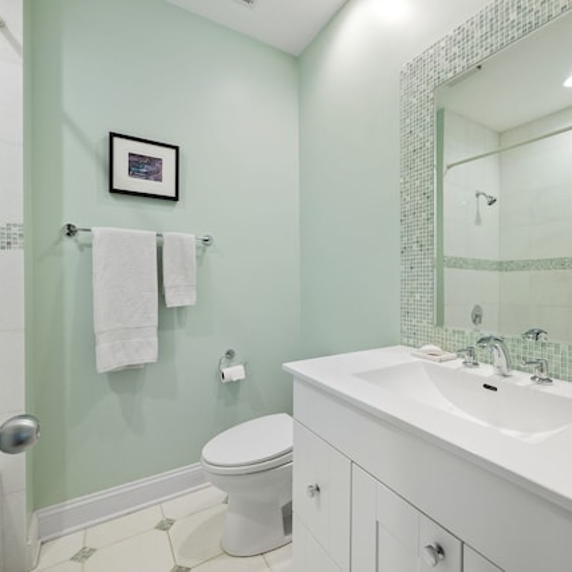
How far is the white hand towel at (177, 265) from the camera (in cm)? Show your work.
Edge pixels: (179, 233), (179, 307)
Physical size: about 37.4 cm
Size in pixels = 307 - 233 = 74 px
Focal length: about 350 px
Depth = focal length * physical size / size in pixels = 350 * 37.4 / 74 = 176.9 cm
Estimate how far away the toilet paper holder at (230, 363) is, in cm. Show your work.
Edge pixels: (232, 348), (232, 382)
Physical size: about 19.1 cm
Size in pixels = 382 - 348 = 34 px
Depth = focal length * physical size / size in pixels = 350 * 19.1 / 34 = 196.6 cm
